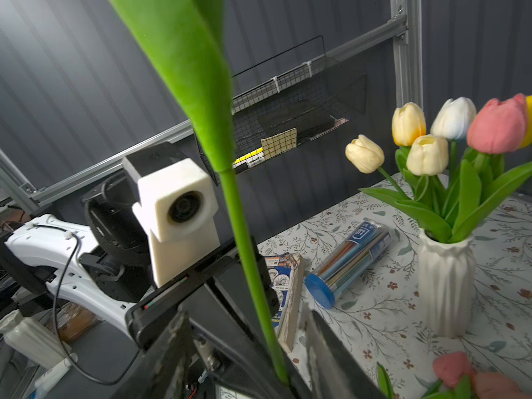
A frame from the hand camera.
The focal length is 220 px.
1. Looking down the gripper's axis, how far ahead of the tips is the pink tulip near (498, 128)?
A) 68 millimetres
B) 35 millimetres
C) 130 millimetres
C)
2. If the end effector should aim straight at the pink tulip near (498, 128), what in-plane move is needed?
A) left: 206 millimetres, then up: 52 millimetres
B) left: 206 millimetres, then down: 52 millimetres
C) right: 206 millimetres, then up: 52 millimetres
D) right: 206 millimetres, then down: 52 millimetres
C)
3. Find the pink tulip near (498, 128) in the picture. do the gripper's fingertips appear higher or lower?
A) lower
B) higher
A)
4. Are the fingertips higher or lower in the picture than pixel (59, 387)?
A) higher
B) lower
A)
